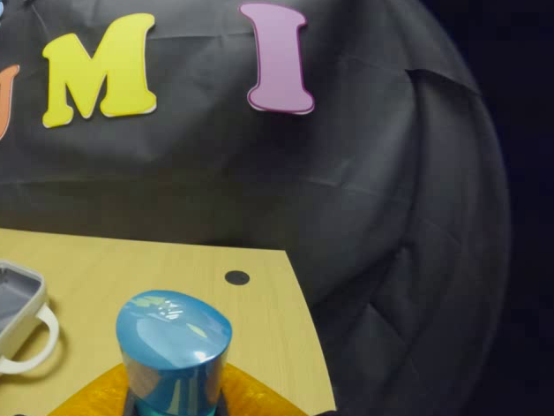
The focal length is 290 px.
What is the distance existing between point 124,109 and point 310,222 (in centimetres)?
56.3

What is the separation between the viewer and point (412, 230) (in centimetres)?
86.4

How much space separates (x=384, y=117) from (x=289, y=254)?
0.52 meters

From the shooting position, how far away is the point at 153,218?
69.2 centimetres

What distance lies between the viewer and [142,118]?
60.0 centimetres

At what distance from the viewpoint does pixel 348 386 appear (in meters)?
0.98

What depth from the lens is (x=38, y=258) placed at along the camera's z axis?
51.6 centimetres

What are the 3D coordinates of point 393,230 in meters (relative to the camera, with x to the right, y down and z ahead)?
(0.372, 0.060, 0.858)

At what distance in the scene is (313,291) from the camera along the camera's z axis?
874mm

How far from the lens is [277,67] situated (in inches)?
24.59

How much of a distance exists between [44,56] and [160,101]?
388 millimetres

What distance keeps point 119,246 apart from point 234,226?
0.996 ft

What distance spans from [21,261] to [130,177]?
0.37 m

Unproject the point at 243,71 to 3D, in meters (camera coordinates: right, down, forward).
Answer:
(-0.046, -0.361, 0.610)

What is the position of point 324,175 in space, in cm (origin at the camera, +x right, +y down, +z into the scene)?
(12.5, -9.6, 74.3)

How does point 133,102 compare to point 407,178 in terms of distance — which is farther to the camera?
point 407,178

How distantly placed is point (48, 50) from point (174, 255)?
0.74 meters

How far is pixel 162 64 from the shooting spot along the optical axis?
22.65 inches

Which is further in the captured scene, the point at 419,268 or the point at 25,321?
the point at 419,268

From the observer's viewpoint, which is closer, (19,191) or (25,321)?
(25,321)

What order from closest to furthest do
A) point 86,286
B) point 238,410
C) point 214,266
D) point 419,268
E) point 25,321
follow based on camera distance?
point 238,410, point 25,321, point 86,286, point 214,266, point 419,268

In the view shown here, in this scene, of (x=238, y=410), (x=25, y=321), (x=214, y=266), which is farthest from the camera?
(x=214, y=266)

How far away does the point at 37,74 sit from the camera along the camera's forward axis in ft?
1.71
